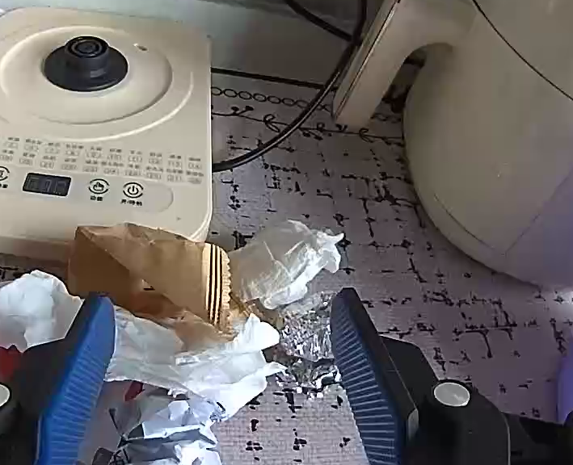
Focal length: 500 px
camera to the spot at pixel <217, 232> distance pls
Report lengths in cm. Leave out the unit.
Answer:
27.9
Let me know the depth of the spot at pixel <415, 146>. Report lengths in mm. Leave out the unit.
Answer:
340
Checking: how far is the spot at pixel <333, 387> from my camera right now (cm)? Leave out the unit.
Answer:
23.9
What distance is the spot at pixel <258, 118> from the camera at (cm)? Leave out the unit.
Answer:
35.8
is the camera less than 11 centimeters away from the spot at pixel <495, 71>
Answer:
No
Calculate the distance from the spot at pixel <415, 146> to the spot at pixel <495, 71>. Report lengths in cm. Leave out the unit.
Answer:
9.3
